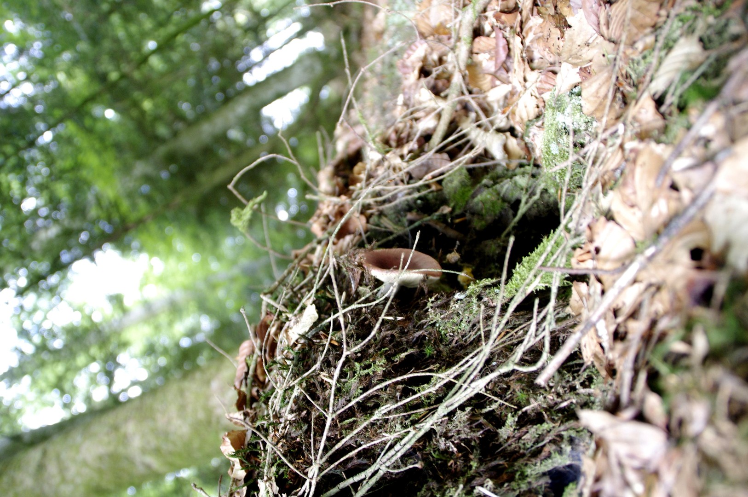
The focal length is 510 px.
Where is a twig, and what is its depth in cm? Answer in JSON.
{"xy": [628, 280], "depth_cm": 28.6}
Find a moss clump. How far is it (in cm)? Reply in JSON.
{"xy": [561, 133], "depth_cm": 39.9}
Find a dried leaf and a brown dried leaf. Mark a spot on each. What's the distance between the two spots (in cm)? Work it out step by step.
Dried leaf: pixel (677, 63), depth ≈ 28.9 cm
Brown dried leaf: pixel (604, 249), depth ≈ 31.1 cm
Difference in the image plane ≈ 11.1 cm
Depth difference = 31.1 − 28.9 = 2.2 cm
Total distance = √(difference in the image plane² + depth difference²) = √(11.1² + 2.2²) = 11.3 cm
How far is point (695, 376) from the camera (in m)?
0.228
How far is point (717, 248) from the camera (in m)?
0.238
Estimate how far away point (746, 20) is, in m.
0.256
